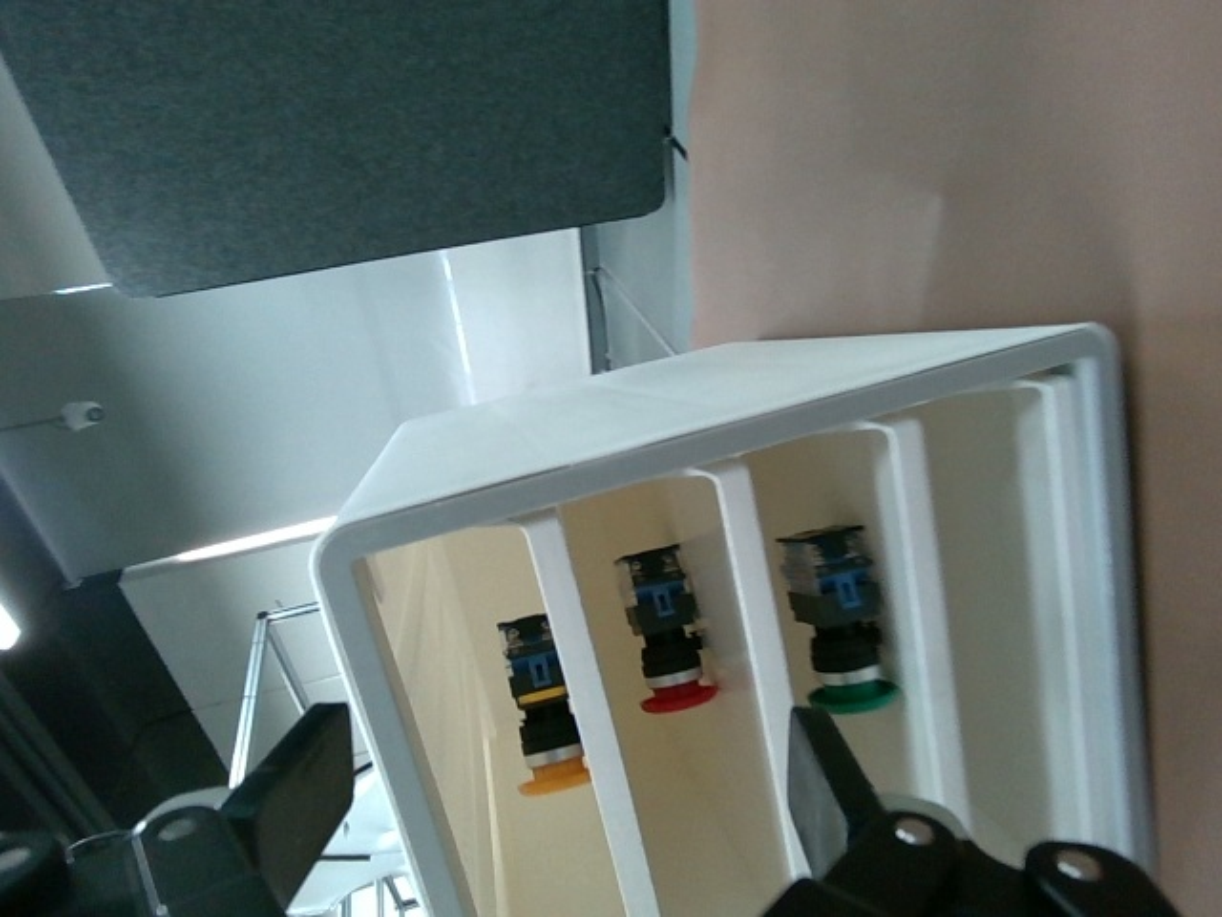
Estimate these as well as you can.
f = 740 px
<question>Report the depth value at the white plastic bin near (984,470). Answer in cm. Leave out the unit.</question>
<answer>32.5</answer>
